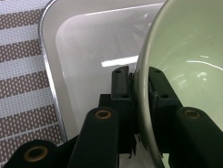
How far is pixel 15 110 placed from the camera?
0.12 meters

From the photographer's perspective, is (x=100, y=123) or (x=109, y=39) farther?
(x=109, y=39)

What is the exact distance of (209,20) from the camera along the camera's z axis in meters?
0.11

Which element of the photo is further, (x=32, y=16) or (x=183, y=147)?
(x=32, y=16)

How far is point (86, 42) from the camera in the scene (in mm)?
134

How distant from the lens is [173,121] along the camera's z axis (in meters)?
0.07

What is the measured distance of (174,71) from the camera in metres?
0.13

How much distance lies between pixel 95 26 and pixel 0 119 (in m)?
0.08

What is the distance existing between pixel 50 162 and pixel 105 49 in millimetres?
92

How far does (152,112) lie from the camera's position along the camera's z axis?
7.6 centimetres

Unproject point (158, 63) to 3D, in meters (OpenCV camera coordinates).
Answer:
(0.029, -0.013, 0.122)

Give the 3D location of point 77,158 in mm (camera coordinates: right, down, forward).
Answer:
(-9, 20, 55)

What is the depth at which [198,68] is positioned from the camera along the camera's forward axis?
13.6 cm

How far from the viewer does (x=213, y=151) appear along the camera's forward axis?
0.174ft

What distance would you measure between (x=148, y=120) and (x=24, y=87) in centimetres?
8.4

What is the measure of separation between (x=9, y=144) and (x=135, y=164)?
0.07 m

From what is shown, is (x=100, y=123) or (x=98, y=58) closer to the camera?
(x=100, y=123)
